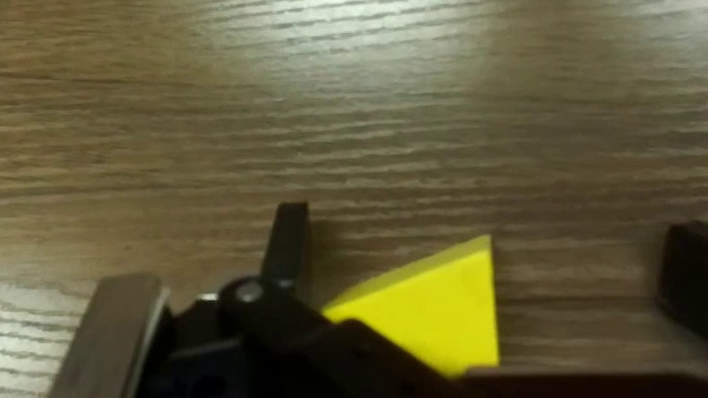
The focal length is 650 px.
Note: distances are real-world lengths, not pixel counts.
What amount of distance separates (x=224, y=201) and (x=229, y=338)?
0.237ft

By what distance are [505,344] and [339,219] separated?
0.052 meters

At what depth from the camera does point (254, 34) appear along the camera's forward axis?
0.583 feet

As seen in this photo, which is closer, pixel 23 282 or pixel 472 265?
pixel 472 265

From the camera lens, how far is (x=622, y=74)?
15.6cm

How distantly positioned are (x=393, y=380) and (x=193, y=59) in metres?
0.124

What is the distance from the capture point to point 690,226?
0.479 feet

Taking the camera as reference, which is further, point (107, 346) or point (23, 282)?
point (23, 282)

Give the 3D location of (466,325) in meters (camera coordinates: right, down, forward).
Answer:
(0.025, 0.028, 0.146)

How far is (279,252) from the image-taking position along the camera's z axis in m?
0.133

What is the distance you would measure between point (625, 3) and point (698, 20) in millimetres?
17

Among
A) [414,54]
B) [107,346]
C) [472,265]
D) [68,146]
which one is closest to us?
[107,346]

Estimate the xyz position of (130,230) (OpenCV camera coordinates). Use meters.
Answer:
(-0.062, 0.009, 0.186)

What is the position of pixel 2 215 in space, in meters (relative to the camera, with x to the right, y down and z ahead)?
(-0.103, 0.005, 0.196)

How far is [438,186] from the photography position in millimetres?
166

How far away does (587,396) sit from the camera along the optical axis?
0.303ft

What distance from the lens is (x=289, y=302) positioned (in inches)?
4.48

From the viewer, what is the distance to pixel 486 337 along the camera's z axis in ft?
0.476

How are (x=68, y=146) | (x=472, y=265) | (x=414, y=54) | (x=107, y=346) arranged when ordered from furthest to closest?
(x=68, y=146) > (x=414, y=54) > (x=472, y=265) > (x=107, y=346)

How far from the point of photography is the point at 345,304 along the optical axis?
0.488 feet

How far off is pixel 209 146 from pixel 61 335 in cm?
6.8

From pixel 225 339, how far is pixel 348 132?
0.244 ft

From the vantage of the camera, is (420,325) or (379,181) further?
(379,181)
